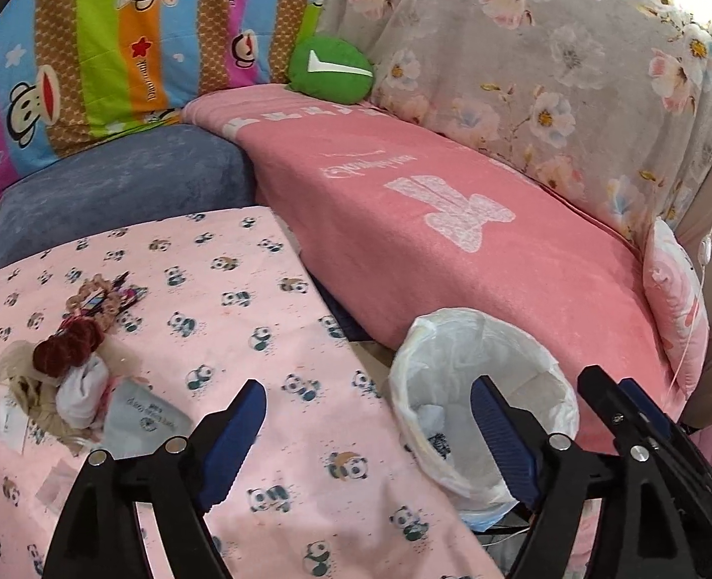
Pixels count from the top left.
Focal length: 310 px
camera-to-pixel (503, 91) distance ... 30.0 in
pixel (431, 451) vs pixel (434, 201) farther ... pixel (434, 201)
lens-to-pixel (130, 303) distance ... 12.0 in
